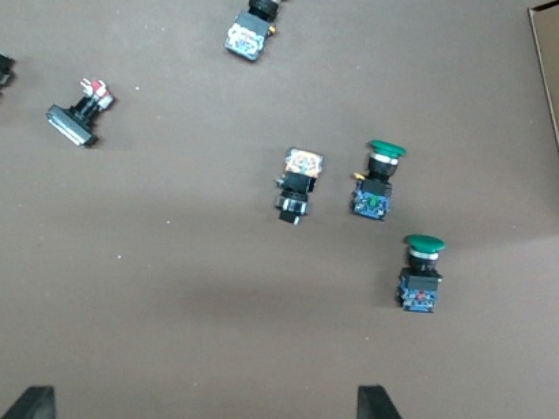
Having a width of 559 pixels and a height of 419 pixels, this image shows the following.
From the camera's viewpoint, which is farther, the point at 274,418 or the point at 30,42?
the point at 274,418

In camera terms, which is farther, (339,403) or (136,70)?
(339,403)

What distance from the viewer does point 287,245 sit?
573mm

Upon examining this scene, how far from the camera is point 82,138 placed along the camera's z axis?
0.515 metres

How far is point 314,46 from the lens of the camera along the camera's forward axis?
54.0 cm

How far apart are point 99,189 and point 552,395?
1.825ft

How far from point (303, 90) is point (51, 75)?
26.4 cm

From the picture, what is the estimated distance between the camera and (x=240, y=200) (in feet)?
1.846

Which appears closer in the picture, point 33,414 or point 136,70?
point 33,414

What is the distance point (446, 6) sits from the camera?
21.25 inches

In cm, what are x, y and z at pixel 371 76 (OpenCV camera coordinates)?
(9.4, -13.7, 54.8)

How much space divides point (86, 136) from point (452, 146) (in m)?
0.378

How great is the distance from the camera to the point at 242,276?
57.7 cm

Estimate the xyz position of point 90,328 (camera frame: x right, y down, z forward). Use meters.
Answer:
(-0.213, 0.134, 0.578)

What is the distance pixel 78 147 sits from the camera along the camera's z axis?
544 mm

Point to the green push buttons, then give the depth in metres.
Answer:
(381, 192), 0.545 metres

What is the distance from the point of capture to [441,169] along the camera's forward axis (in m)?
0.568

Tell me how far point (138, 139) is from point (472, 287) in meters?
0.396
